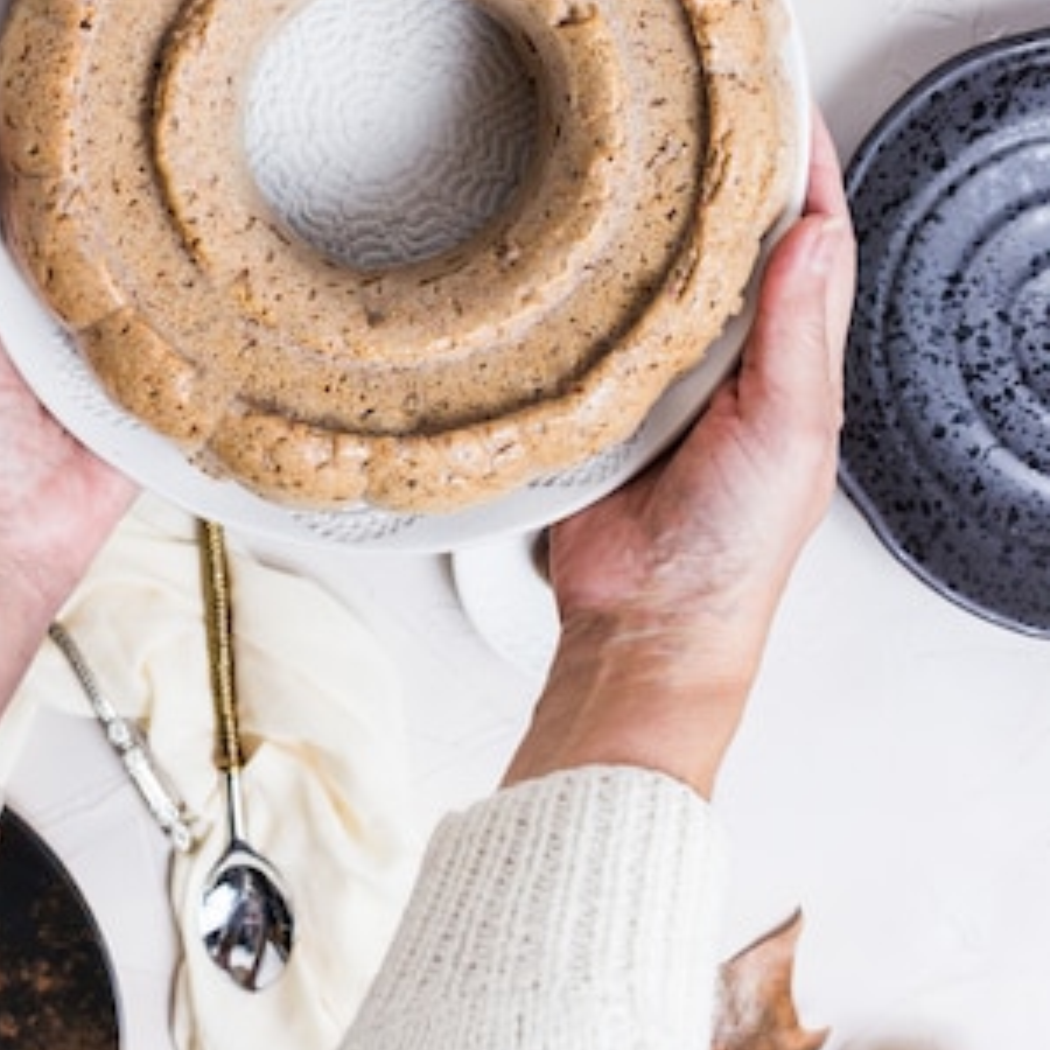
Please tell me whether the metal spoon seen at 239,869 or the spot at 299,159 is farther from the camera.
The metal spoon seen at 239,869.
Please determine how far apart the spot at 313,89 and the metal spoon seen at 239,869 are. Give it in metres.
0.313 m.
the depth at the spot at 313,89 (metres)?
0.970 m.
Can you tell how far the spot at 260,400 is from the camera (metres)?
0.930 m.
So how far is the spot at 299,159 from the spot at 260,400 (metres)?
0.077 m.
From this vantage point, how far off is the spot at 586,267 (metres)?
0.928 m.
